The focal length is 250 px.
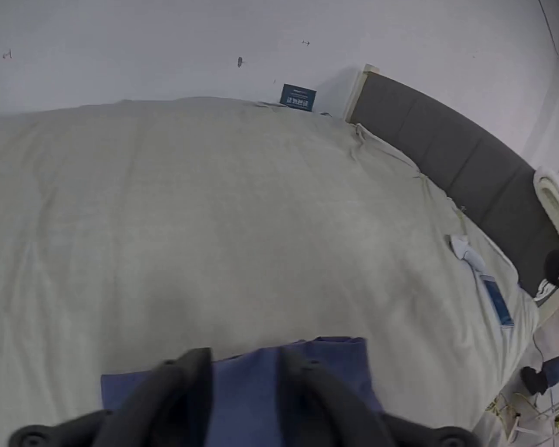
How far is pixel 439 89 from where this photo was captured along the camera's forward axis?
1.34 m

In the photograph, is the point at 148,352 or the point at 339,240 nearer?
the point at 148,352

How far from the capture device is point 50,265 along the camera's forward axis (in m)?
0.21

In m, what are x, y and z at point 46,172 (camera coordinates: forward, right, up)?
(0.316, -0.432, 0.109)

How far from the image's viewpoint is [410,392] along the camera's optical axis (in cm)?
24.2

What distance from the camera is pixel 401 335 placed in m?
0.30

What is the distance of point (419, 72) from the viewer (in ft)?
3.96

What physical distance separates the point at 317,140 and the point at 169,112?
474 mm

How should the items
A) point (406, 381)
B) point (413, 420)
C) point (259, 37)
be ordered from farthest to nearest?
point (259, 37) → point (406, 381) → point (413, 420)

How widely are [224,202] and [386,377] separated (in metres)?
0.35

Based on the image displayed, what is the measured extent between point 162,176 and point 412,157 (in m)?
0.87

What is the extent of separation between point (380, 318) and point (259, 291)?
0.588 feet

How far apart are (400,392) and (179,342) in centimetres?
27.3

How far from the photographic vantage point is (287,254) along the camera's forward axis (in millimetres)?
354

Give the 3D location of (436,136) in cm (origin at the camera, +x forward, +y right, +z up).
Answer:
(74.8, 56.9, 31.8)

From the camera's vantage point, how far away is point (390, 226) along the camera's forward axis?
0.50 m

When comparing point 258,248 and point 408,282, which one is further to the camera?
point 408,282

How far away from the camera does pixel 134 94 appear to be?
30.58 inches

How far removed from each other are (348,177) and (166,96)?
0.77m

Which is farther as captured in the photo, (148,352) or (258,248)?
(258,248)

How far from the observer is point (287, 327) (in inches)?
10.49

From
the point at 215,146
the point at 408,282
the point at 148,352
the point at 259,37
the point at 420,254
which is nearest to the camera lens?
the point at 148,352

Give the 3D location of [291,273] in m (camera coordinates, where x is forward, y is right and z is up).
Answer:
(0.329, 0.016, -0.067)
